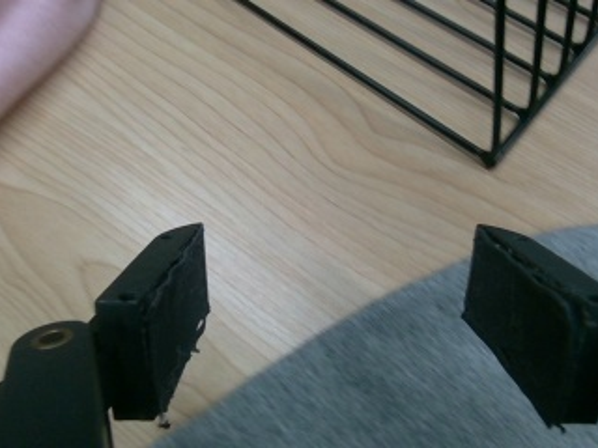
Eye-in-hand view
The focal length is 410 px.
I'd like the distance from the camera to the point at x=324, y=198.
Approximately 6.3 in.
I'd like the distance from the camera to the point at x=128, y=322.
Approximately 2.6 in.
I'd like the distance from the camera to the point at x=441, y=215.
Approximately 6.3 in.
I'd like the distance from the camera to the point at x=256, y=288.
Approximately 5.6 in.
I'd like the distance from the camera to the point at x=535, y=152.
Approximately 6.9 in.
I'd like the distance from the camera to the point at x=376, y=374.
Approximately 5.0 in.
